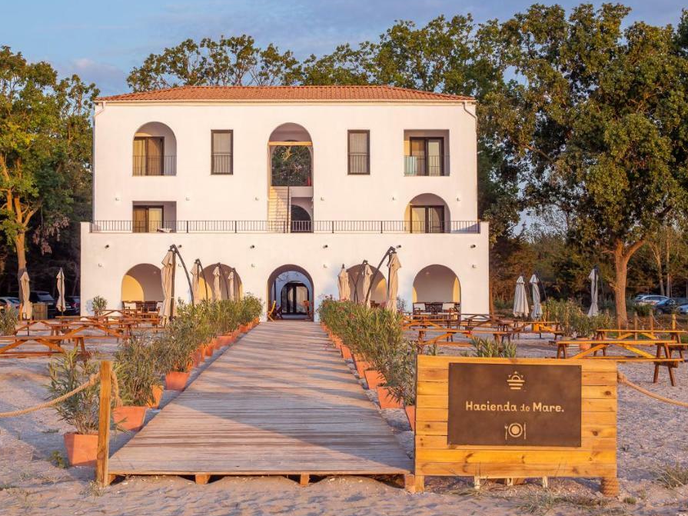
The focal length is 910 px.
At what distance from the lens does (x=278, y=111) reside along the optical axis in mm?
35139

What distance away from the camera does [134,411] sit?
28.2 ft

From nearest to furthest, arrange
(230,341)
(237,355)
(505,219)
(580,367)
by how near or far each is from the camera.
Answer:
(580,367) < (237,355) < (230,341) < (505,219)

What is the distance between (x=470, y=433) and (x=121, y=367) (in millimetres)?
4171

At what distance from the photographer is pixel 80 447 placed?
7.47 metres

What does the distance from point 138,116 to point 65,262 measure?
37.5 ft

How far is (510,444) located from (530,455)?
16 cm

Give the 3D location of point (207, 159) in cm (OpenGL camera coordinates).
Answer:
(-524, 377, -3474)

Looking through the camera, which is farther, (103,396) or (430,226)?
(430,226)

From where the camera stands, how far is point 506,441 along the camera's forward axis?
21.5 feet

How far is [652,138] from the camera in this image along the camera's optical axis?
30.1m

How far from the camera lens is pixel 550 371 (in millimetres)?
6571

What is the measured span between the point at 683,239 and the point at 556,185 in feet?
63.5

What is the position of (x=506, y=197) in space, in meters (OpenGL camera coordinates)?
(6.34, 2.38, -36.21)

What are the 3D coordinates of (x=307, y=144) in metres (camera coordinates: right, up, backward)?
(-1.48, 4.53, -36.54)

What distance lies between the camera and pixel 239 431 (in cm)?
827

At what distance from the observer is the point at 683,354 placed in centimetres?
1846

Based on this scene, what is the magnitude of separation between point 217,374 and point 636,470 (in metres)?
6.53

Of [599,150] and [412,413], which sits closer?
[412,413]

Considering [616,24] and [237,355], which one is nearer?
[237,355]

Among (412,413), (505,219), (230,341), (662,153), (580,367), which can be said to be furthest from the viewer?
(505,219)

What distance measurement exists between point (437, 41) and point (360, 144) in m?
12.0

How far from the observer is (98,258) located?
3183cm
